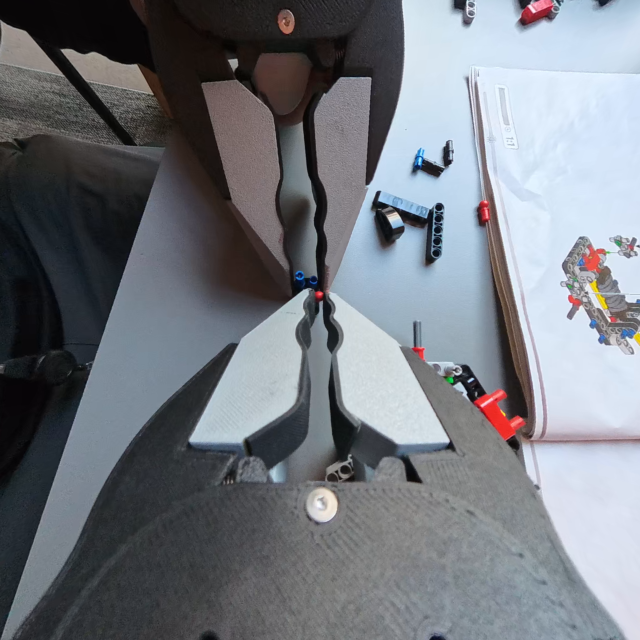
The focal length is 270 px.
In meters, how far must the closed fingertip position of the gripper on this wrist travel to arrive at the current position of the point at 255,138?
0.078

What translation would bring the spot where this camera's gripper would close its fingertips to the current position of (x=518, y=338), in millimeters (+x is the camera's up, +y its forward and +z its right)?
(-25, 9, 120)

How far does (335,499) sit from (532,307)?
176 millimetres

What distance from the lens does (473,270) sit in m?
0.180

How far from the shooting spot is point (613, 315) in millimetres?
170

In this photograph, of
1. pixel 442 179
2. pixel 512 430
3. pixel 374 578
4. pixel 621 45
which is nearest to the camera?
pixel 374 578

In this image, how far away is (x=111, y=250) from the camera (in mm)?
293

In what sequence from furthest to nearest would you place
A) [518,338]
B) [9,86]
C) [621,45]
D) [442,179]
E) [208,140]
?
1. [9,86]
2. [621,45]
3. [442,179]
4. [518,338]
5. [208,140]

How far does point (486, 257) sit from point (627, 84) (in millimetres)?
191

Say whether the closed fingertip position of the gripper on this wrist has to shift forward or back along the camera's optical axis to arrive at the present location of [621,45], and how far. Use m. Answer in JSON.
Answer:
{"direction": "forward", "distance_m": 0.063}

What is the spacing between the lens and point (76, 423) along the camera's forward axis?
15.3 centimetres

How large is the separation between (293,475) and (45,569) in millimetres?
136

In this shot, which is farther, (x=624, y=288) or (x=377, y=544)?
(x=624, y=288)

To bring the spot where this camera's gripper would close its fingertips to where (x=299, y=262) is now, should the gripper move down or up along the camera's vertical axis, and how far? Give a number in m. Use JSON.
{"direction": "up", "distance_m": 0.023}

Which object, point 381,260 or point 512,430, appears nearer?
point 512,430

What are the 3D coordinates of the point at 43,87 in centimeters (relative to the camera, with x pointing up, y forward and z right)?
(81.8, 94.7, -97.6)

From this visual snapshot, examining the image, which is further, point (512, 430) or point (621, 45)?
point (621, 45)

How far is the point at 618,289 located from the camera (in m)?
0.174

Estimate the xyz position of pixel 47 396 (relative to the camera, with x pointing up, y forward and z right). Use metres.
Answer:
(-0.073, 0.253, -0.257)

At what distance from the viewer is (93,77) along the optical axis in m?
0.957

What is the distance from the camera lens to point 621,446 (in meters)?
0.160

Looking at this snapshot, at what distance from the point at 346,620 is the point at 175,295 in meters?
0.170

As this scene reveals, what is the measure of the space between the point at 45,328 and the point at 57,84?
1.279 m

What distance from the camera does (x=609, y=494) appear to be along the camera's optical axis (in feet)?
0.510

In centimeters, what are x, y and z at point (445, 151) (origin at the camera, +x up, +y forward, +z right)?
(11.9, 19.0, 8.9)

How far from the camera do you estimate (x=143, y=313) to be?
165 mm

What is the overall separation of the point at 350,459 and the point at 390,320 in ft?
0.279
